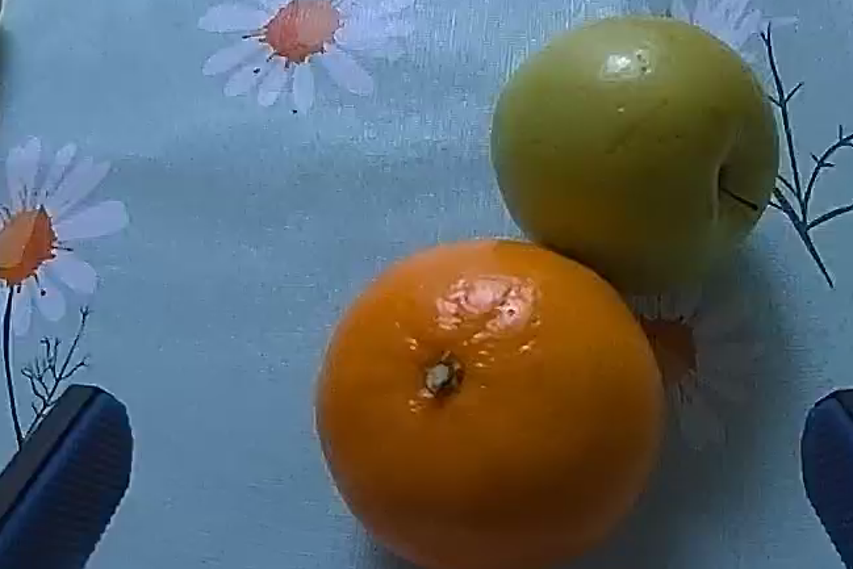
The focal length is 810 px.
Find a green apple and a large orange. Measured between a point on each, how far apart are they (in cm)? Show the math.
Green apple: at (636, 142), depth ≈ 13.5 cm
Large orange: at (490, 390), depth ≈ 11.4 cm
Difference in the image plane ≈ 4.5 cm
Depth difference = 13.5 - 11.4 = 2.1 cm
Total distance = √(difference in the image plane² + depth difference²) = √(4.5² + 2.1²) = 5.0 cm
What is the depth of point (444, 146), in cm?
19.3
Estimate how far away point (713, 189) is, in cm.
13.4
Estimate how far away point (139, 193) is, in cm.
19.8
